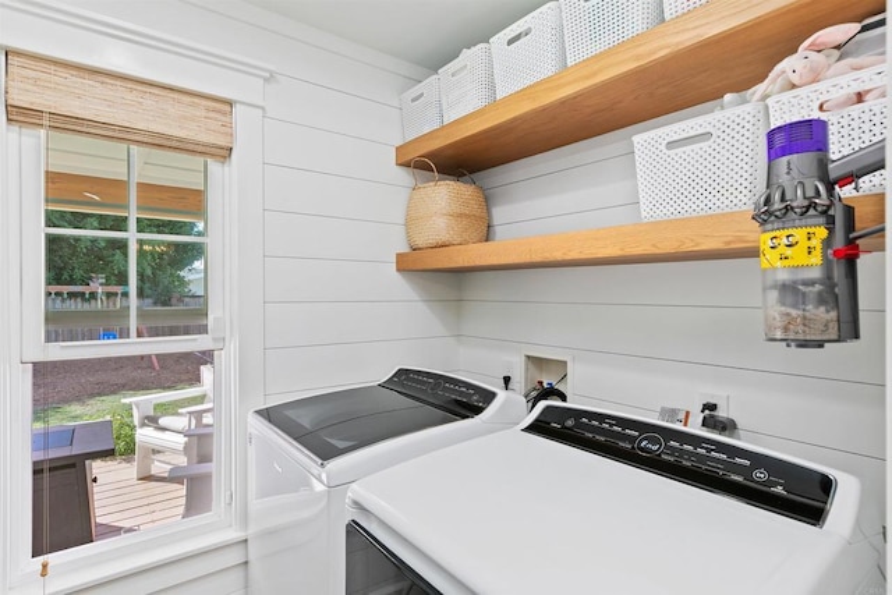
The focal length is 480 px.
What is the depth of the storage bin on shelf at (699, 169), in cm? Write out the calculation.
Edge pixels: (633, 159), (766, 159)
Physical size ≈ 31.5 cm
Size in pixels = 766 - 633 = 133 px
Depth = focal length · physical size / size in pixels = 480 · 31.5 / 133 = 113.7 cm
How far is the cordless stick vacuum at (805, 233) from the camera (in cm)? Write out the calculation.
Edge pixels: (795, 120), (819, 348)
Physical size ≈ 33.2 cm
Size in pixels = √((819 - 795)² + (348 - 120)²) = 229 px
Depth = focal length · physical size / size in pixels = 480 · 33.2 / 229 = 69.6 cm
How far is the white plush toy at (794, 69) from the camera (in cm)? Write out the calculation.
Edge pixels: (722, 104), (883, 53)
Physical size ≈ 34.1 cm
Size in pixels = √((883 - 722)² + (104 - 53)²) = 169 px
Depth = focal length · physical size / size in pixels = 480 · 34.1 / 169 = 96.9 cm
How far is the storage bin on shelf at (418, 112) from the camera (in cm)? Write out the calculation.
Edge pixels: (437, 74), (405, 141)
Physical size ≈ 31.1 cm
Size in pixels = √((437 - 405)² + (141 - 74)²) = 74 px
Depth = focal length · physical size / size in pixels = 480 · 31.1 / 74 = 201.7 cm
